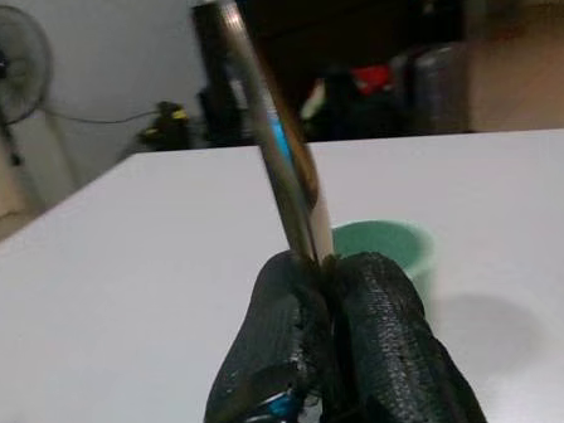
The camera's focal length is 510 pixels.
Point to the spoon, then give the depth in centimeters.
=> (275, 152), 7.5 centimeters
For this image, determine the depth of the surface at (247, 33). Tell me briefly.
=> I'd say 7.5 centimeters.
